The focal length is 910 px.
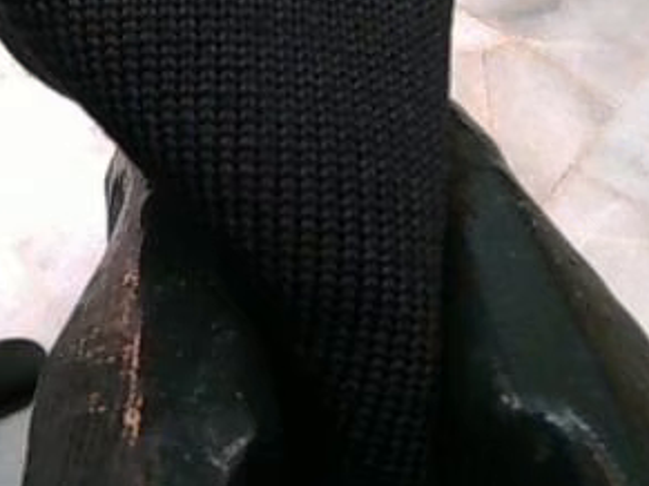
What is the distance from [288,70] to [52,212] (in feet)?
2.609

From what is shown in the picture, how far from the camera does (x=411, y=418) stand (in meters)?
0.062

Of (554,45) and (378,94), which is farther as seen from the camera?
(554,45)

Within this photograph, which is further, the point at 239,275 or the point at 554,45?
the point at 554,45

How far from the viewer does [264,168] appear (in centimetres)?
5.9

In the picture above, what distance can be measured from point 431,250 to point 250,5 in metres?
0.020

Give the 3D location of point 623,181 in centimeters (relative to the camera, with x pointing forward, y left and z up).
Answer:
(89.4, -27.9, 5.9)

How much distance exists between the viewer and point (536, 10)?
964 mm

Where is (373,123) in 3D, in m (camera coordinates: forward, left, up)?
(0.062, -0.003, 0.008)

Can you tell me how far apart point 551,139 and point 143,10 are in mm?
880

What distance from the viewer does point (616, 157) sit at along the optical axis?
0.902m

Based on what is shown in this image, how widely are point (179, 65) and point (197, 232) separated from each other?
0.012 meters

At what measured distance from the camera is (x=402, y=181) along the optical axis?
62 mm

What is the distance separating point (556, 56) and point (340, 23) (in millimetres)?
925

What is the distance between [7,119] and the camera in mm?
858

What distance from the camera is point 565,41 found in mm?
949

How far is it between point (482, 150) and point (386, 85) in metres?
0.013

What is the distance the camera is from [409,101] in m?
0.064

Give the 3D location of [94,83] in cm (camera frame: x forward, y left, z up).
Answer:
(6.1, 1.6, 1.1)

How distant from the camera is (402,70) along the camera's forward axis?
0.064m
